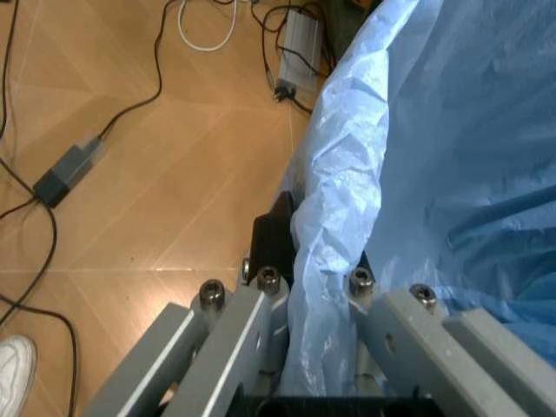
Say whether the surface at x=234, y=268 is located less than 110 centimeters from the camera that shot this.
Answer: Yes.
If you stretched a string from the surface at x=455, y=156 straight to the surface at x=108, y=87, how long would it be in cm? Digits only.
Answer: 94.2
How far from the camera would you say the surface at x=492, y=118 is in cm? Digits only.
Answer: 16.9
In this picture, how far from the camera is the surface at x=223, y=33 in cm? Digits only.
Answer: 99.9
Would you say the surface at x=455, y=156 is behind the surface at x=75, y=384, depth-wise, from the camera's view?
Answer: No.
